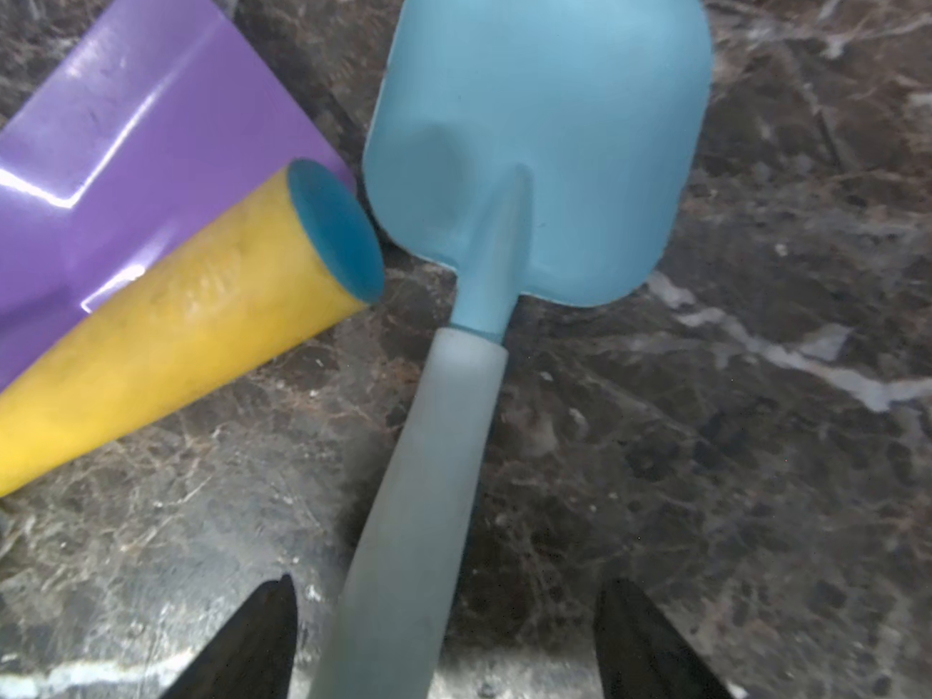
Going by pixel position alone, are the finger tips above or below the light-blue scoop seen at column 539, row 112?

below

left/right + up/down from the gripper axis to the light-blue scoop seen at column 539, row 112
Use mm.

23 mm to the right; 79 mm up

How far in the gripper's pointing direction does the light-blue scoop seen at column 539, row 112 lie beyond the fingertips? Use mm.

~66 mm

